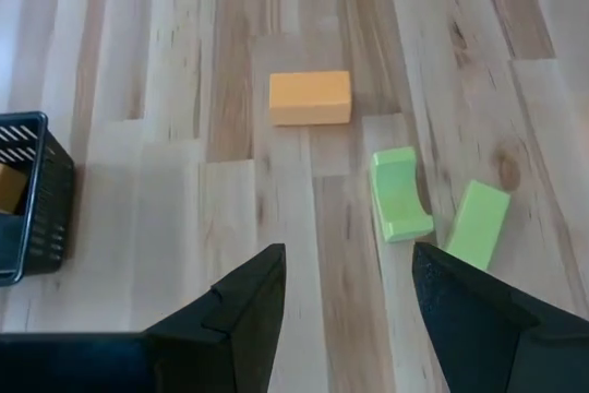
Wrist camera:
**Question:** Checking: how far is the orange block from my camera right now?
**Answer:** 26.3 cm.

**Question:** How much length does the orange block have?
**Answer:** 6.1 cm.

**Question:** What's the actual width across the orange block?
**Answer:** 3.9 cm.

